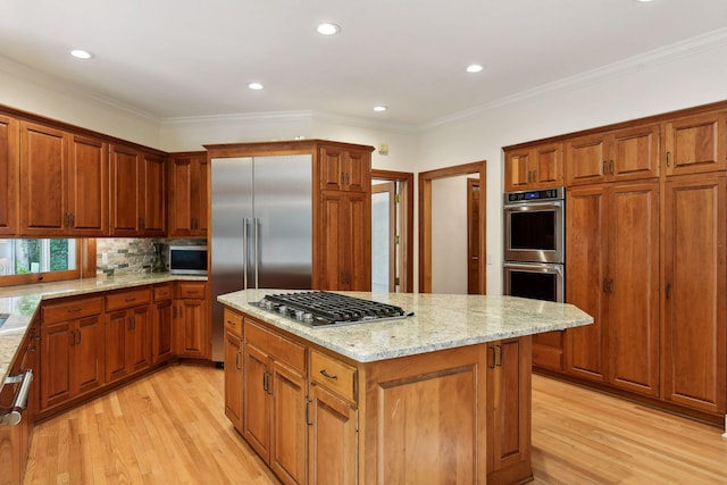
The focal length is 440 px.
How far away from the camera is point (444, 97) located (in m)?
4.42

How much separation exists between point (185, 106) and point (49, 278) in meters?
2.10

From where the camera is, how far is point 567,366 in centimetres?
398

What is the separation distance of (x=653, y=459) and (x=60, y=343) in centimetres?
409

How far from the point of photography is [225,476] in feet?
8.11

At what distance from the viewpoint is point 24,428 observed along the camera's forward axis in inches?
85.0

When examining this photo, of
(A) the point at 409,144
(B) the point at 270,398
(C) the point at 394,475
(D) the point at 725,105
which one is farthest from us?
(A) the point at 409,144

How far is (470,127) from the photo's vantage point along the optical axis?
4918 mm

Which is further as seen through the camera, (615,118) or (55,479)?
(615,118)

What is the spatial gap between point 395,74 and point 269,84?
115cm

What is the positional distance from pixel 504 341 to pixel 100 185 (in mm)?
3692

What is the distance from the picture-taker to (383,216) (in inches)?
243

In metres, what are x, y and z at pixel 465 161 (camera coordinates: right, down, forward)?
(1.14, -0.91, 4.98)

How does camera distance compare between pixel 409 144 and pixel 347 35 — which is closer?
pixel 347 35

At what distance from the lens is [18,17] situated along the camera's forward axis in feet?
9.11

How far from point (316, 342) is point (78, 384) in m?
2.72

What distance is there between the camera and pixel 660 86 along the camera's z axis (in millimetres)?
3379

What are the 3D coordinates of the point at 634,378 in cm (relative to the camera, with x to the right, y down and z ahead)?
(215, 108, 352)

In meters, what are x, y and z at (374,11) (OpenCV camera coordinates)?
(0.07, -1.42, 2.73)

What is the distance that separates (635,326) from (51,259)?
16.4 feet

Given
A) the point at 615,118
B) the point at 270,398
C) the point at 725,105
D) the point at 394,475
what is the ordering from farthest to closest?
the point at 615,118 → the point at 725,105 → the point at 270,398 → the point at 394,475

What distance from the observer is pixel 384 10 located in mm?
2719

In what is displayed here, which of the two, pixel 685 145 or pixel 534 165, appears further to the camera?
pixel 534 165
